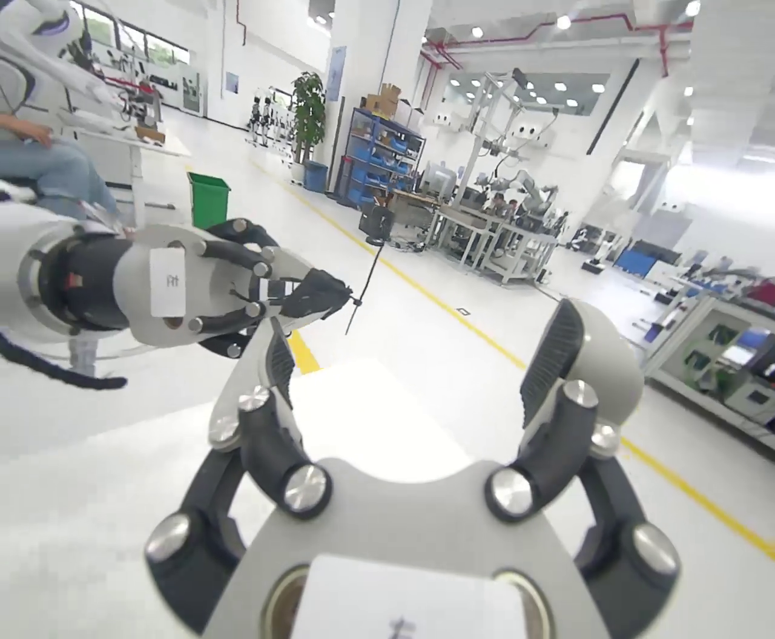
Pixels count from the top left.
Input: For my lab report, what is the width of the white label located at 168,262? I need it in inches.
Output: 0.7 inches
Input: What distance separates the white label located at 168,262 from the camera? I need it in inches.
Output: 6.1 inches
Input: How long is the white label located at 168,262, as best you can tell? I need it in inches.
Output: 1.5 inches
